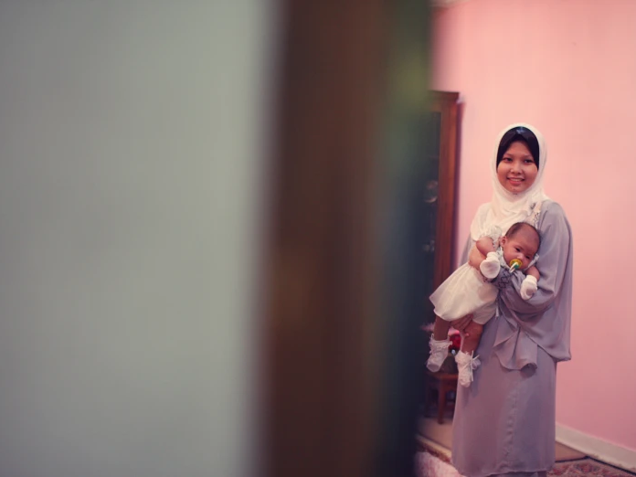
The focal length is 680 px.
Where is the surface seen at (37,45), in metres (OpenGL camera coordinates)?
(-0.09, 0.06, -0.23)

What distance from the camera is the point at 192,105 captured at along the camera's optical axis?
0.25m

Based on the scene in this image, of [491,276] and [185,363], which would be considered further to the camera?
[491,276]

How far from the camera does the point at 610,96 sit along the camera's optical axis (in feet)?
11.3

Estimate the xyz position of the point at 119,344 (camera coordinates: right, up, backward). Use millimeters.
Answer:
(-70, -37, -239)

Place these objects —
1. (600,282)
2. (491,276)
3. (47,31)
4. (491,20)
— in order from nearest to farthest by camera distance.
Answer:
(47,31)
(491,276)
(600,282)
(491,20)

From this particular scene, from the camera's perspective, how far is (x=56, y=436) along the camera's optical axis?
9.3 inches

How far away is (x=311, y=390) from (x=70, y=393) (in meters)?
0.08

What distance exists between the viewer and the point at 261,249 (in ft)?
0.80

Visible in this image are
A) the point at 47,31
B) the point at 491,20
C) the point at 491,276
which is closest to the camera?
the point at 47,31

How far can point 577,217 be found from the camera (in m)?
3.62

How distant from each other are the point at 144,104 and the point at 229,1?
5cm

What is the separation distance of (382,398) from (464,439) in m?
2.18

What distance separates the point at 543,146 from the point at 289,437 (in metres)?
2.17

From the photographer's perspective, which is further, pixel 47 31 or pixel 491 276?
pixel 491 276

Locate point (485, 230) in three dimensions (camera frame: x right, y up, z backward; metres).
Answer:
(0.57, 0.03, -2.31)

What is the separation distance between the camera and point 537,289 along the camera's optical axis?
2.13 metres

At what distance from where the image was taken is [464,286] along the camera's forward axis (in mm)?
2252

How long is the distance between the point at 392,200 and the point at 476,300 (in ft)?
6.68

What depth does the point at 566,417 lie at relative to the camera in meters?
3.71

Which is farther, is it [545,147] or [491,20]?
[491,20]

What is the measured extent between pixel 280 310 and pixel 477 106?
4.41 metres

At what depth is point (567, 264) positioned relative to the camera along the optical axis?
2.21 metres
